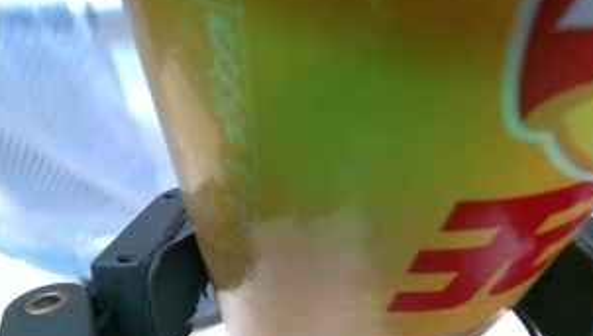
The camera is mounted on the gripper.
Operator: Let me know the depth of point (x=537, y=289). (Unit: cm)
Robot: About 9 cm
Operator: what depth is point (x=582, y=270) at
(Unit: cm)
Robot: About 7 cm
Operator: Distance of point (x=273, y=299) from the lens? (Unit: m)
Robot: About 0.06 m
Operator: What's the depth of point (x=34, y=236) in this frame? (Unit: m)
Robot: About 0.21 m
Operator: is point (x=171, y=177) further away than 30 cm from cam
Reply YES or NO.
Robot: NO
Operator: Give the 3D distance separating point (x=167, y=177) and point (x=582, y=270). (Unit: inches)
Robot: About 6 in
